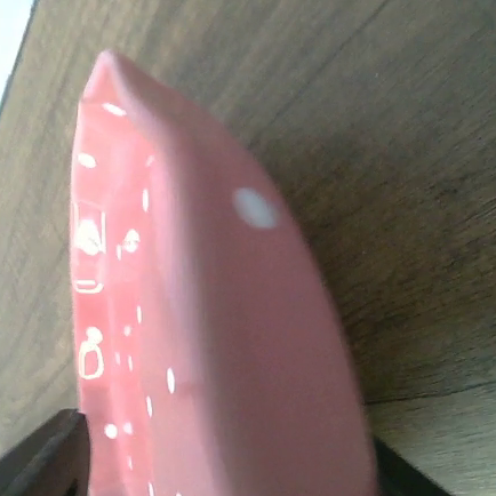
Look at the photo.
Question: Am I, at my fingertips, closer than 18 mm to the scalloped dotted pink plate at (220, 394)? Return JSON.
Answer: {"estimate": false}

